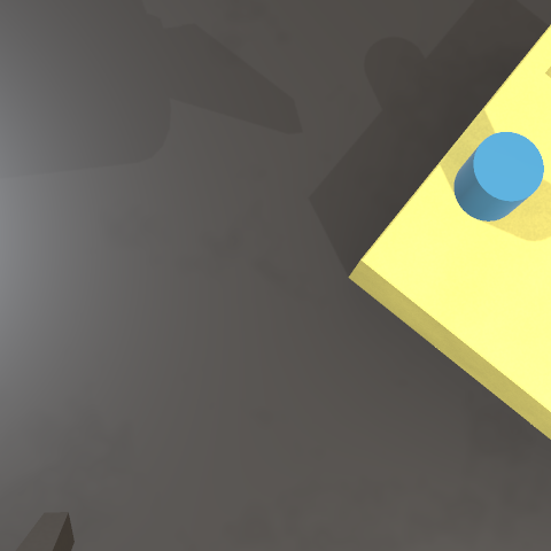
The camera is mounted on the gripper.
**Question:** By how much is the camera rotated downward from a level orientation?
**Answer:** 79°

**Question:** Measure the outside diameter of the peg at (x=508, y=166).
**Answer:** 2.0 centimetres

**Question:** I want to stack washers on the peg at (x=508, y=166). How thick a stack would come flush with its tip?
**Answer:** 2.2 centimetres

